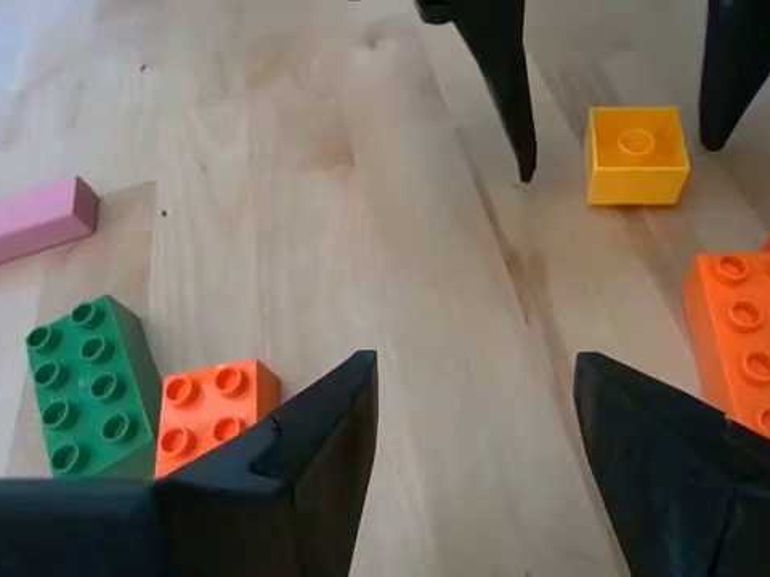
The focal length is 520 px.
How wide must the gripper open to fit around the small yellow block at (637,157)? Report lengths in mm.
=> 34 millimetres.
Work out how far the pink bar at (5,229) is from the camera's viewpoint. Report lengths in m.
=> 0.217 metres.
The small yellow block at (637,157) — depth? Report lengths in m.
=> 0.184 metres.
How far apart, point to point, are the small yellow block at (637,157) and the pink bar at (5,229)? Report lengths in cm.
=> 25.6 centimetres.
